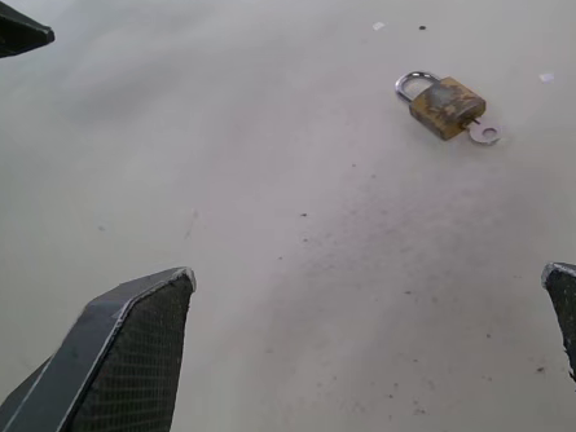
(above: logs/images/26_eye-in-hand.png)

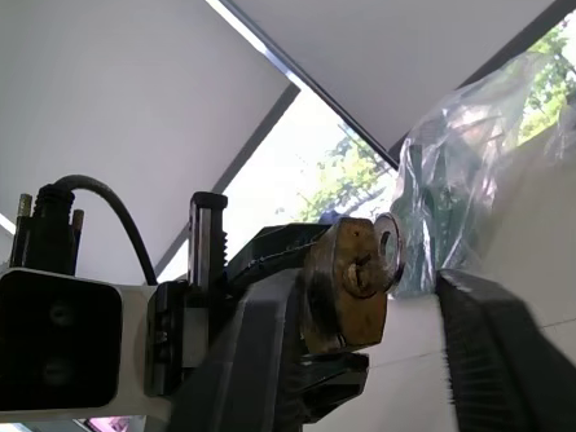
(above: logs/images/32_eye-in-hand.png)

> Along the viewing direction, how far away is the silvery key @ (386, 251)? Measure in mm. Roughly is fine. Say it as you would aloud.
one hundred twelve millimetres
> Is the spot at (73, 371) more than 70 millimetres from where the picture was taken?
yes
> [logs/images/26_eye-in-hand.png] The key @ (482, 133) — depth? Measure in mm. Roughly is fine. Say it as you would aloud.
one hundred ninety-seven millimetres
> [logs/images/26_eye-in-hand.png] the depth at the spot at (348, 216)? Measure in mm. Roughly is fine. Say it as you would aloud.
one hundred ninety-nine millimetres
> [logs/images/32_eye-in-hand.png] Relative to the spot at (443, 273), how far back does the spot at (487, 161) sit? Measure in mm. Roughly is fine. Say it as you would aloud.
four hundred eighty-eight millimetres
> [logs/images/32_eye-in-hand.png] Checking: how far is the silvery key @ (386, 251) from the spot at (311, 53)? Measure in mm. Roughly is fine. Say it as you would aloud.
eight hundred twelve millimetres
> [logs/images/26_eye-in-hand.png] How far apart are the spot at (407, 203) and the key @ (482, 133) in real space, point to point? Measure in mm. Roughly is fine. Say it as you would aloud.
forty-two millimetres
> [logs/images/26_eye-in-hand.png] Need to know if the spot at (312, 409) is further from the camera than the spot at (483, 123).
no
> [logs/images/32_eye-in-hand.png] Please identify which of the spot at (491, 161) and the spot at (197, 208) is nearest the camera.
the spot at (197, 208)
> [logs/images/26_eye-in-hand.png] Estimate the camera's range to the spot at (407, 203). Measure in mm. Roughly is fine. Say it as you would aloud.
one hundred ninety-three millimetres
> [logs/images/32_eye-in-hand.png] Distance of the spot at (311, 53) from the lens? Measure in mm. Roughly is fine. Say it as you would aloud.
eight hundred seventy-four millimetres
